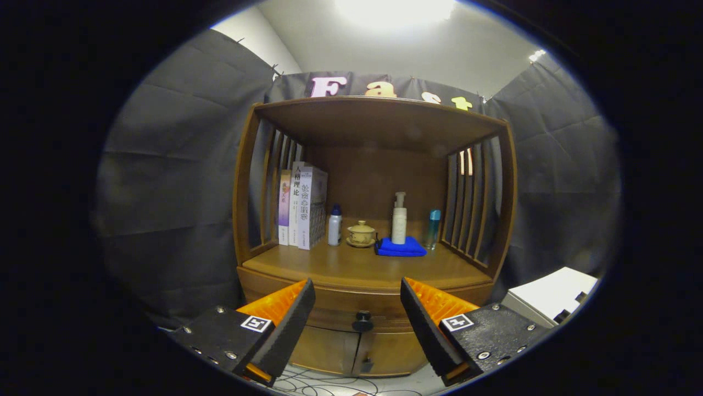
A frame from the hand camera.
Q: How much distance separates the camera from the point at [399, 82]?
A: 41.7 inches
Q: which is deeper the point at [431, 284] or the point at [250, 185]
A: the point at [250, 185]
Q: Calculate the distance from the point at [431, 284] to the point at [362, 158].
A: 19.6 inches
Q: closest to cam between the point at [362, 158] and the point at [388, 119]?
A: the point at [388, 119]
